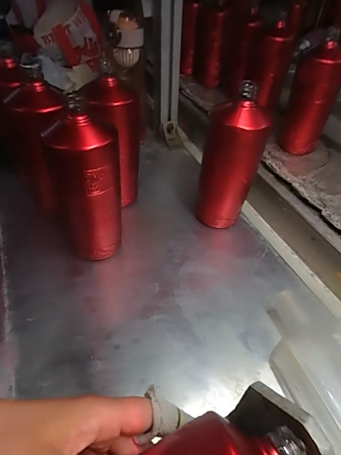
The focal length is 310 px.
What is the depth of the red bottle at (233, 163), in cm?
46.1
